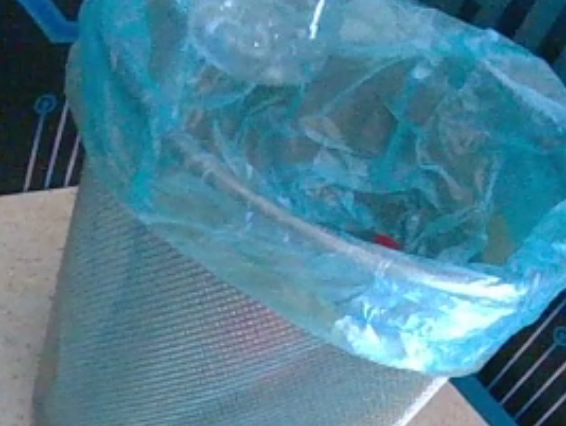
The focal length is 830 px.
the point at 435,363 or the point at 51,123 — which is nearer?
the point at 435,363

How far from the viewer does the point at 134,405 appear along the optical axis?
1.342ft

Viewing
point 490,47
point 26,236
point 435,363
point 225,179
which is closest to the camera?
point 225,179

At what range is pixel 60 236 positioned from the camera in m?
0.671

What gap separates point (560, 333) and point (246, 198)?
1.523 ft

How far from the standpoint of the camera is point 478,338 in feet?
1.135

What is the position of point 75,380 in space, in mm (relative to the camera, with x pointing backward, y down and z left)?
(-443, 90, 111)

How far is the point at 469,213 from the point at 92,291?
0.211 metres

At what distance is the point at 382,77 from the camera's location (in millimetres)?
467

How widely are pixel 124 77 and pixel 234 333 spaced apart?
0.114 m

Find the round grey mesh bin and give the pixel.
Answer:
(210, 416)

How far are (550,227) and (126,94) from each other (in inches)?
8.17

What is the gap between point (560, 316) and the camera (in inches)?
26.92

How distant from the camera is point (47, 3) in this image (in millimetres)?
592

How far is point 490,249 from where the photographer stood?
443 mm

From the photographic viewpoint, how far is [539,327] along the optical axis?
70.0 cm

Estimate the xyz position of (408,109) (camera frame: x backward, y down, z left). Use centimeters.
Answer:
(-46.8, -5.7, -7.0)
